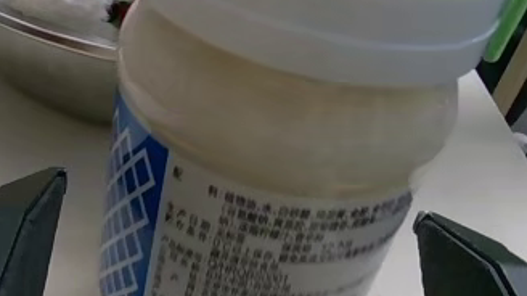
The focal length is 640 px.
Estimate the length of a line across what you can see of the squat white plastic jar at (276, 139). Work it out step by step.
Real size: about 5.7 cm
Endpoints: (118, 74), (411, 196)
Size in pixels = sqrt((411 - 118)^2 + (196 - 74)^2) = 317 px
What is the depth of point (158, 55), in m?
0.105
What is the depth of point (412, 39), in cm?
9.0
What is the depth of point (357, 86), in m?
0.096
